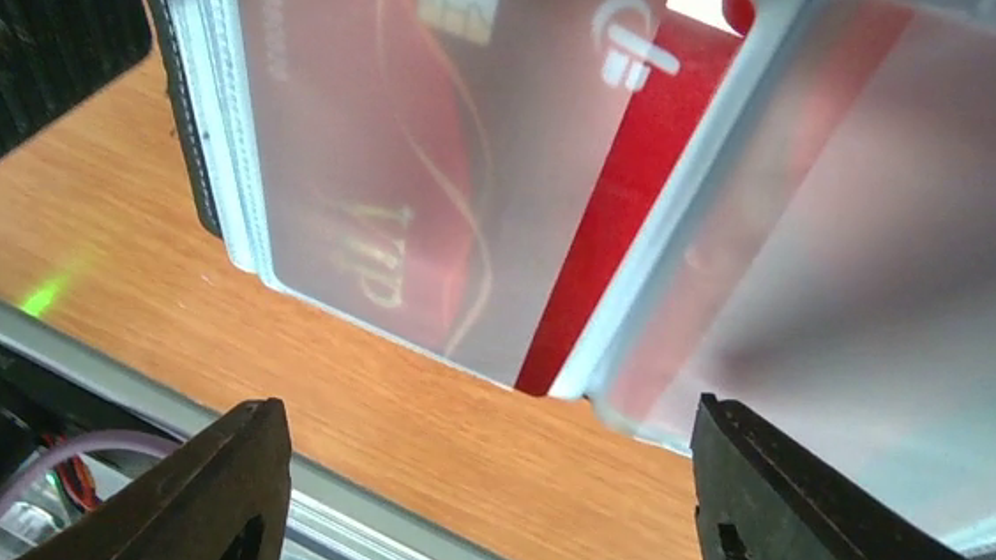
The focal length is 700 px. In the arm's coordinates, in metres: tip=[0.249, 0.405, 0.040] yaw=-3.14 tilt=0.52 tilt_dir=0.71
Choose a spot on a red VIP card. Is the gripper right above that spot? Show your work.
Red VIP card: pixel (452, 45)
Spot straight below the gripper: (538, 332)
Offset right in the picture ≈ -0.012 m
Offset up in the picture ≈ 0.050 m
Picture right, in the arm's axes = (cos(yaw), sin(yaw)) = (cos(-3.14), sin(-3.14)) = (-1.000, -0.002)
Picture up, in the arm's axes = (-sin(yaw), cos(yaw)) = (0.002, -1.000)
Move = offset right · picture right + offset up · picture up = -0.012 · (-1.000, -0.002) + 0.050 · (0.002, -1.000) = (0.012, -0.050) m
Target = tip + move = (0.249, 0.405) + (0.012, -0.050) = (0.261, 0.355) m
Distance to move = √(0.012² + (-0.050)²) = 0.051 m
Lined up (within 0.02 m)? 0.051 ≥ 0.02, so no
